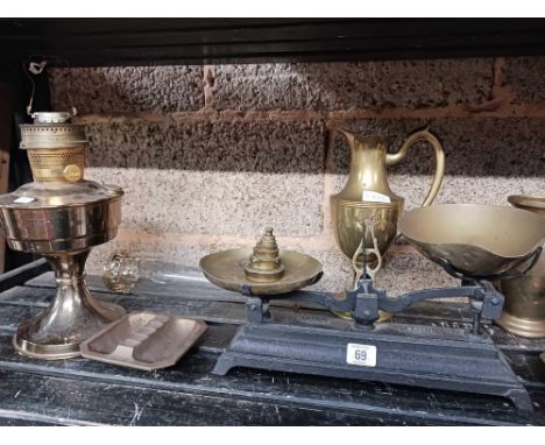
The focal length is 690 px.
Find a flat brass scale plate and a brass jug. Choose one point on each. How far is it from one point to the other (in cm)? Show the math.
Flat brass scale plate: at (238, 280), depth: about 95.4 cm
Brass jug: at (375, 193), depth: about 103.1 cm
Difference across the image: about 23.5 cm
Depth difference = 103.1 - 95.4 = 7.7 cm
Total distance = sqrt(difference across the image^2 + depth difference^2) = sqrt(23.5^2 + 7.7^2) = 24.7 cm
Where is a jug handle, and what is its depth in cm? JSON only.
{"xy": [438, 159], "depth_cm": 104.7}
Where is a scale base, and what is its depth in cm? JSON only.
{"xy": [380, 358], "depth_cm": 89.6}
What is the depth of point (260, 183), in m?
1.231
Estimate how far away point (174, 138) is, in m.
1.243
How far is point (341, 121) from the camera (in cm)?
117.5
